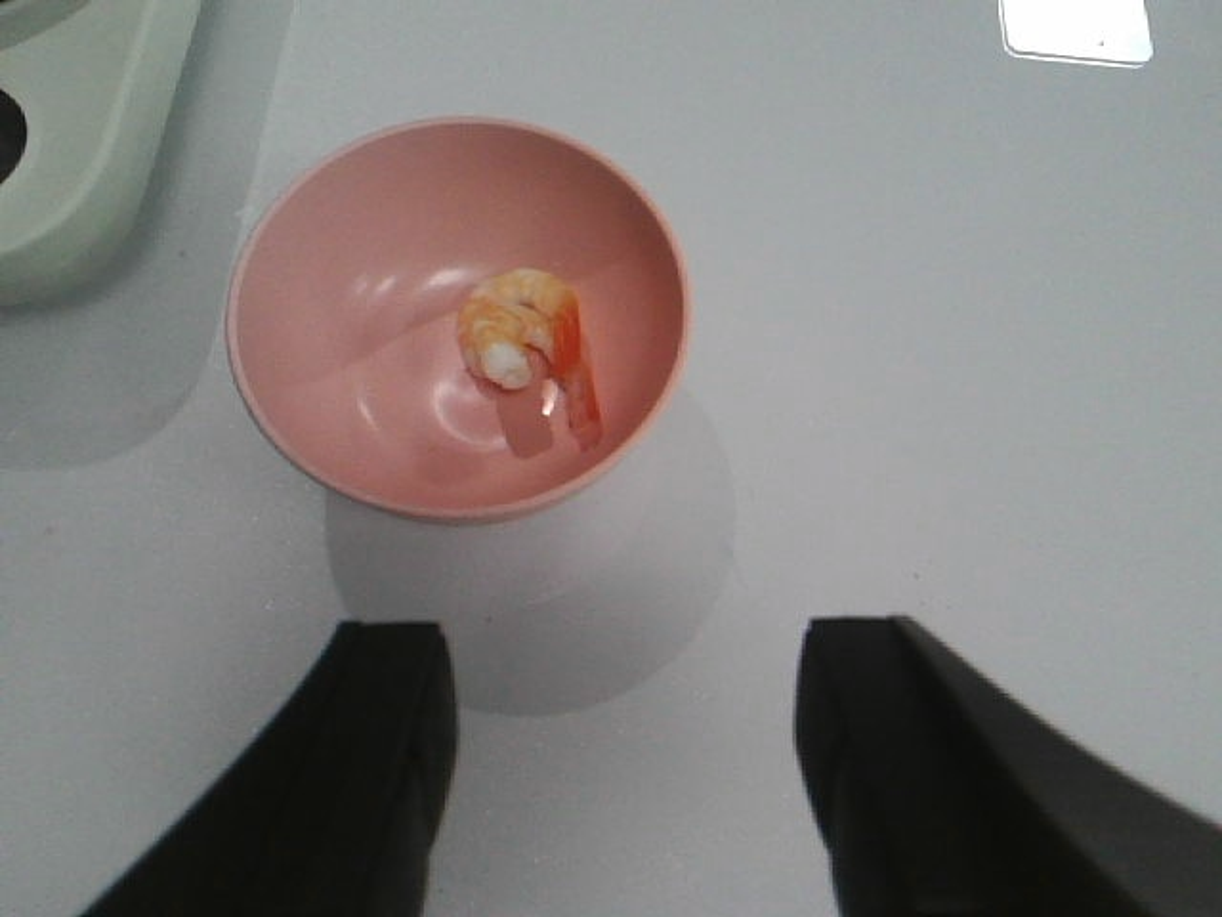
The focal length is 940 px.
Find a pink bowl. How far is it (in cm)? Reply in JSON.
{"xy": [358, 268], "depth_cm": 31.2}
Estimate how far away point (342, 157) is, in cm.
29.4
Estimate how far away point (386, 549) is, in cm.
30.9
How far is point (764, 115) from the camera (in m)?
0.384
